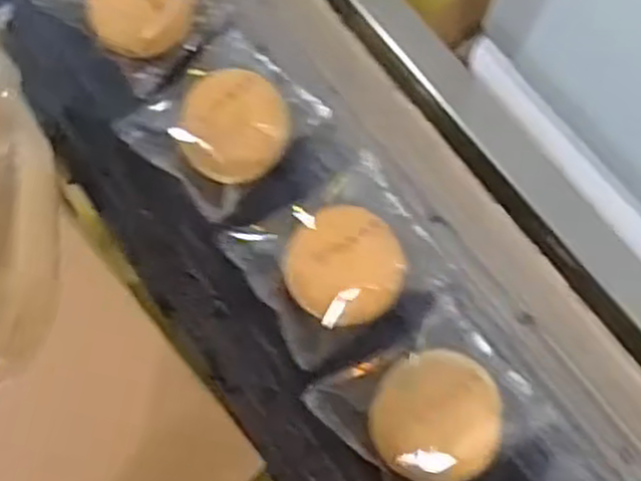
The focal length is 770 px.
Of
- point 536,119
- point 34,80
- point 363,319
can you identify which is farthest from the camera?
point 536,119

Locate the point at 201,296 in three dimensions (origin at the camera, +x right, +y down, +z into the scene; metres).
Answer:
(-0.107, 0.050, 0.675)

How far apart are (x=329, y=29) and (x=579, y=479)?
1.457 ft

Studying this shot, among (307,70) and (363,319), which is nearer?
(363,319)

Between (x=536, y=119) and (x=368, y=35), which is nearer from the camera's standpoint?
(x=368, y=35)

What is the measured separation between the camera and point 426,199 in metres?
0.706

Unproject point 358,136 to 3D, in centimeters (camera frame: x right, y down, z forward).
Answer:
(3.3, -9.6, 71.2)

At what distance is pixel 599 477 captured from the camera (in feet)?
2.073

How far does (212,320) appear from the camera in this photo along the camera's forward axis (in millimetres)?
674

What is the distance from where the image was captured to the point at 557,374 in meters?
0.665

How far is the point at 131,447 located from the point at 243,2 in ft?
1.545

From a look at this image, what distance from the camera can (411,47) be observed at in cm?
74.1

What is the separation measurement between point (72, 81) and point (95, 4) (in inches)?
2.98

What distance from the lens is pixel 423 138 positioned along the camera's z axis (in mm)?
716

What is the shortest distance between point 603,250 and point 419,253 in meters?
0.155

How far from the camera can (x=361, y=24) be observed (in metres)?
0.739

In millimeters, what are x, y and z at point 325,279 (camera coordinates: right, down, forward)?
(3, 32, 634)

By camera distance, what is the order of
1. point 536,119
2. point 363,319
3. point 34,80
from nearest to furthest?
point 363,319, point 34,80, point 536,119

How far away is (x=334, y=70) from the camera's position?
72.5 cm

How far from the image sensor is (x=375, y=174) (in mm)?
691

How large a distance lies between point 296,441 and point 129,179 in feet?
0.906

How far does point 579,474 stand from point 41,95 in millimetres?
574
